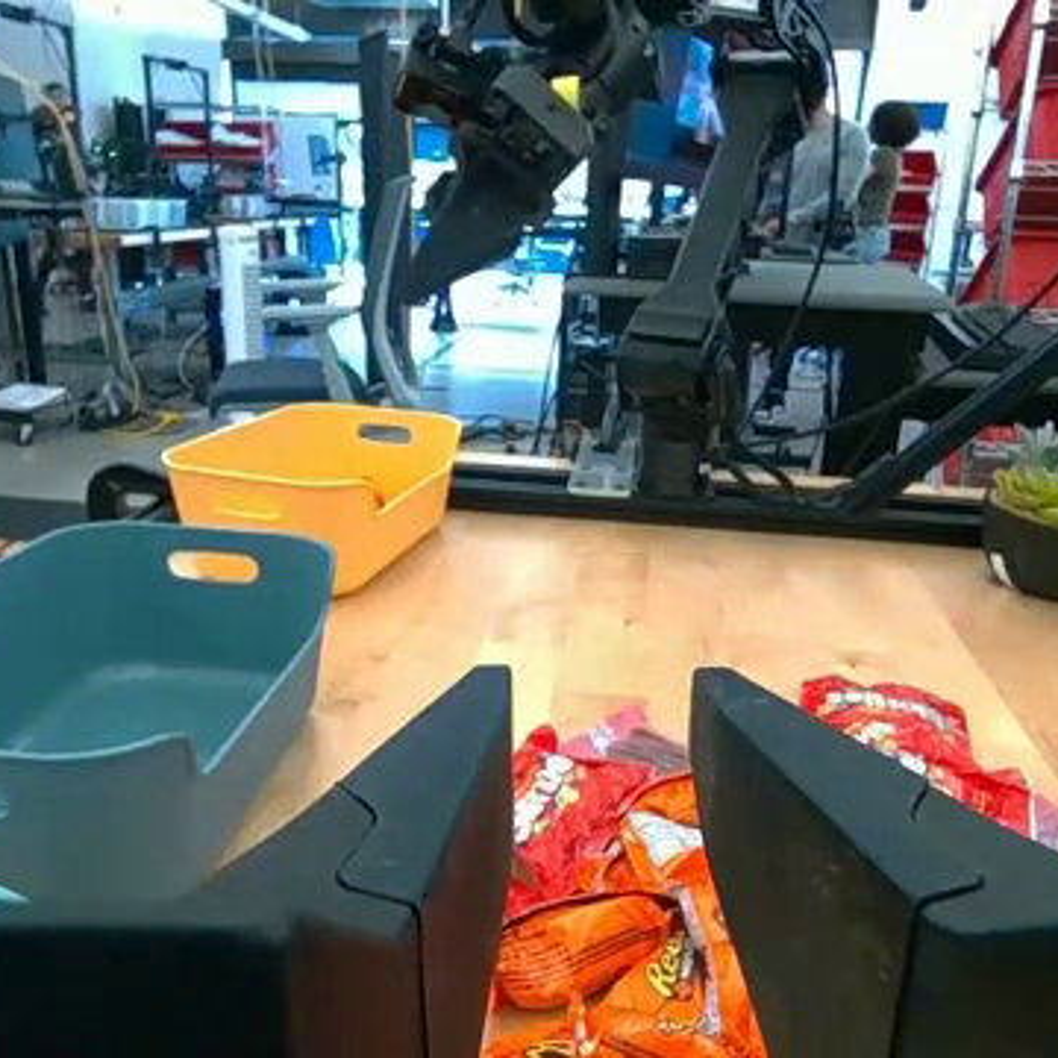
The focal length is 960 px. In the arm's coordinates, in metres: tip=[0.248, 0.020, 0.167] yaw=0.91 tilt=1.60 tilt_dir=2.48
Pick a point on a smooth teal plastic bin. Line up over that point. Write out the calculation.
Smooth teal plastic bin: at (45, 762)
Spot straight below the gripper: below the picture
Error right in the picture ≈ -0.152 m
Error up in the picture ≈ 0.143 m
Picture right, in the arm's axes = (cos(yaw), sin(yaw)) = (cos(0.91), sin(0.91)) = (0.614, 0.790)
Picture up, in the arm's axes = (-sin(yaw), cos(yaw)) = (-0.790, 0.614)
Move = error right × picture right + error up × picture up = -0.152 × (0.614, 0.790) + 0.143 × (-0.790, 0.614) = (-0.206, -0.032) m
Target = tip + move = (0.248, 0.020) + (-0.206, -0.032) = (0.042, -0.012) m
Length of the move = √((-0.206)² + (-0.032)²) = 0.208 m
Lined up to begin with (within 0.02 m)? 0.208 ≥ 0.02, so no
